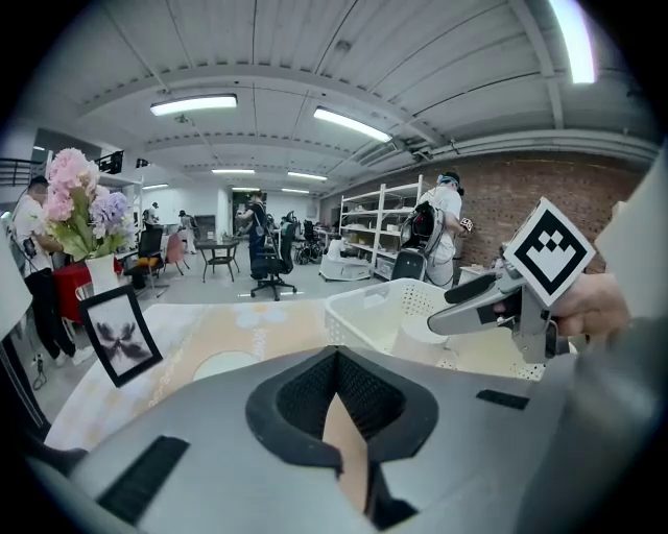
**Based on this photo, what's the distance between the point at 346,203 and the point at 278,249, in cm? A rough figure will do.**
about 297 centimetres

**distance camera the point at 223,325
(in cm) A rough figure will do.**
about 33 centimetres

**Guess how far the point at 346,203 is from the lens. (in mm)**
about 4504 millimetres

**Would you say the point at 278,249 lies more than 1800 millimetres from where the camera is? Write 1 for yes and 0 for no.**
1

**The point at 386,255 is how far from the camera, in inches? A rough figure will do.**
about 115 inches

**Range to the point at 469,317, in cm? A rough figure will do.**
about 13 centimetres

